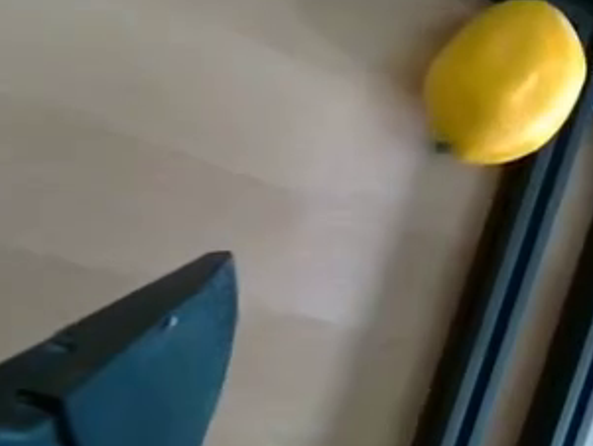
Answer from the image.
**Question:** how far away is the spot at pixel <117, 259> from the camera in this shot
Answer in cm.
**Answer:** 25 cm.

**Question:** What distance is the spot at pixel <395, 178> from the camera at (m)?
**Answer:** 0.27 m.

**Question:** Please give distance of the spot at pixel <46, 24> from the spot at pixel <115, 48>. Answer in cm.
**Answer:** 2 cm.

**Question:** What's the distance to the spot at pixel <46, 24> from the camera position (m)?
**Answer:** 0.23 m.

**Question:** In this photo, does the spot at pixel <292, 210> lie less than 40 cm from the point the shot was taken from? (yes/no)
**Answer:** Yes.

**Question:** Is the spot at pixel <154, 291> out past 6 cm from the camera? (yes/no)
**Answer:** Yes.

